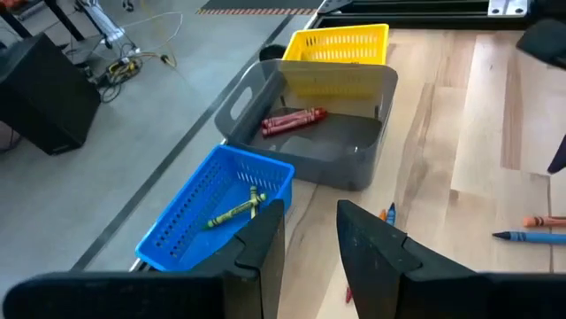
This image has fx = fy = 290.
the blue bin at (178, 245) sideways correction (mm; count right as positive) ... -133
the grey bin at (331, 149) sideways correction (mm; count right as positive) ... +49
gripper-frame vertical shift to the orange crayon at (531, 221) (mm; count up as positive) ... -89
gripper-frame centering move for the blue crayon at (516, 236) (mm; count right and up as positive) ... +203, -99
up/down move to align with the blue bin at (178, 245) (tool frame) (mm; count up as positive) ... -144
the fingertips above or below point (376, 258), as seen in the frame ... above
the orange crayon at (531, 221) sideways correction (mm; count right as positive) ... +222
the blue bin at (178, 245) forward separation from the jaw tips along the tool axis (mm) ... 176
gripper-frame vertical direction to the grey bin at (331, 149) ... down
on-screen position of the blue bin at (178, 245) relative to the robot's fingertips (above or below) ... below
